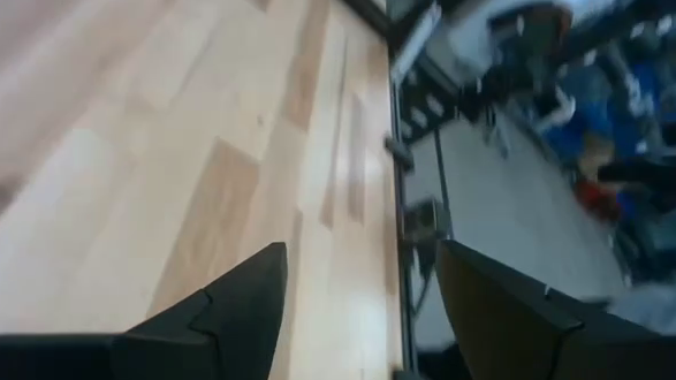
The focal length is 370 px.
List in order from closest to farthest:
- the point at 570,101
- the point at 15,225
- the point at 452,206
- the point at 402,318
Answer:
the point at 15,225 → the point at 402,318 → the point at 452,206 → the point at 570,101

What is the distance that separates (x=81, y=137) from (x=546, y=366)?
28.9 cm

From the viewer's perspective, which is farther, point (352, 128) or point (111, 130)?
point (352, 128)

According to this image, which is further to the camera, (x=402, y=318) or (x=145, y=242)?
(x=402, y=318)

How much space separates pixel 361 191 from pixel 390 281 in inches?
4.26

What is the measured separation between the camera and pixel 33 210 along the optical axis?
0.214 metres

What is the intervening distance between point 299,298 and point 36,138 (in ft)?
0.722

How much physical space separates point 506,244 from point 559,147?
247.7 cm

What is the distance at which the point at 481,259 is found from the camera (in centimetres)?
9.0

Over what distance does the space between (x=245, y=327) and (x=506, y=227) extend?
3472mm

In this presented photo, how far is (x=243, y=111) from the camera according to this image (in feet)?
1.210

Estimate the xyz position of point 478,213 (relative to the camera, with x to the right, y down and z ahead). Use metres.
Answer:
(1.108, 0.186, 2.957)

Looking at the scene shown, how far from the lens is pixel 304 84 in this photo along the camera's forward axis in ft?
1.528

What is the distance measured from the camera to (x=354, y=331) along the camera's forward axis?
34.4cm

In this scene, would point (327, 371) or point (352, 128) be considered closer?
point (327, 371)

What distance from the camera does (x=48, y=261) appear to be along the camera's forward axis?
208 millimetres

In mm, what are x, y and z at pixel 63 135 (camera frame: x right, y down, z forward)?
(-182, -36, 243)

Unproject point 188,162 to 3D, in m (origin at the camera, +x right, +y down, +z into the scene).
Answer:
(-0.121, -0.022, 0.299)

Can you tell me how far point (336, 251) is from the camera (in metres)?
0.371

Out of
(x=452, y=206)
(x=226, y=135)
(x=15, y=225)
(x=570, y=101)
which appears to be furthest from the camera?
(x=570, y=101)

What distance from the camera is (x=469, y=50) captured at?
186.42 inches

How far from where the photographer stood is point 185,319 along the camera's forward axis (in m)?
0.061

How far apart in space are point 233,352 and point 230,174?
27.5cm
